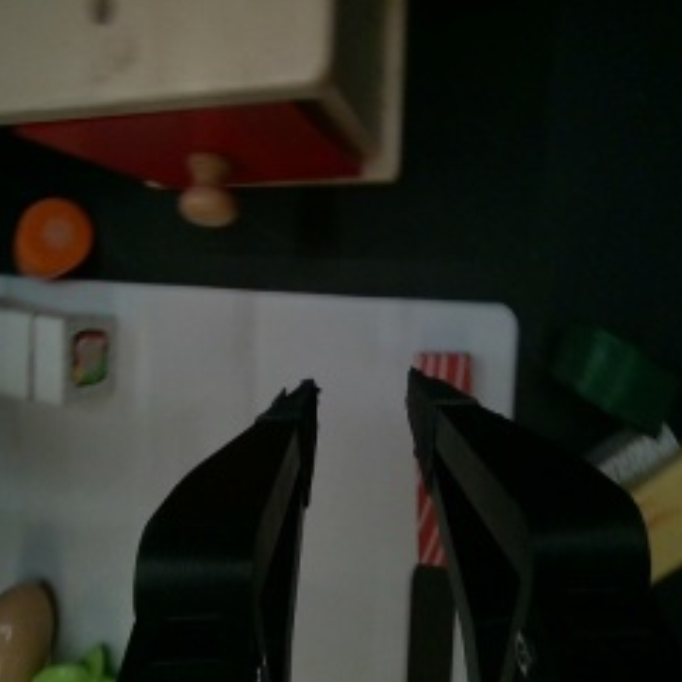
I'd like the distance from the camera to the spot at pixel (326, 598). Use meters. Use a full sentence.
The camera sees the spot at pixel (326, 598) at a depth of 0.218 meters.
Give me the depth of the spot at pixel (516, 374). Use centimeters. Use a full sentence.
Relative to the camera, the spot at pixel (516, 374) sits at a depth of 19.2 centimeters.
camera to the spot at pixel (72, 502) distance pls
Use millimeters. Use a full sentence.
The spot at pixel (72, 502) lies at roughly 269 millimeters from the camera.
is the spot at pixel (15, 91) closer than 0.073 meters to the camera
No
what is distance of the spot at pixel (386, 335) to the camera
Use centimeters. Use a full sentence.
The camera is separated from the spot at pixel (386, 335) by 20.6 centimeters.
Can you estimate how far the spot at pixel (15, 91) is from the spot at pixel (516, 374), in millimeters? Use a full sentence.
A straight line from the spot at pixel (516, 374) to the spot at pixel (15, 91) would be 201 millimeters long.
